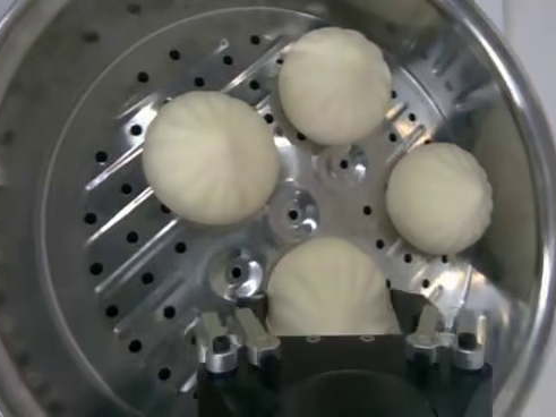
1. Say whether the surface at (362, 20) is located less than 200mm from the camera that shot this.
No.
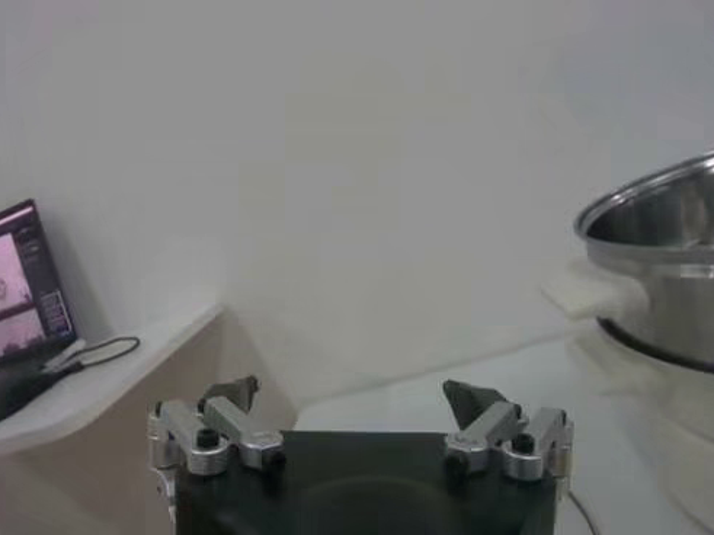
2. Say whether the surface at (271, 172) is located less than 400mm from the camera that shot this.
No.
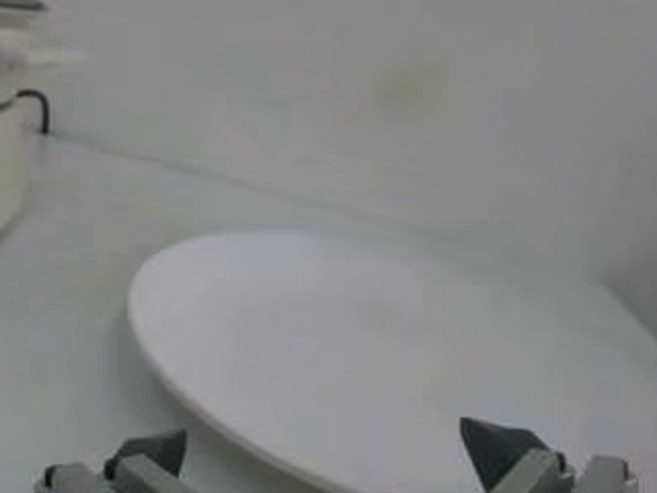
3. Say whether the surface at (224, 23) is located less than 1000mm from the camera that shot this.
Yes.
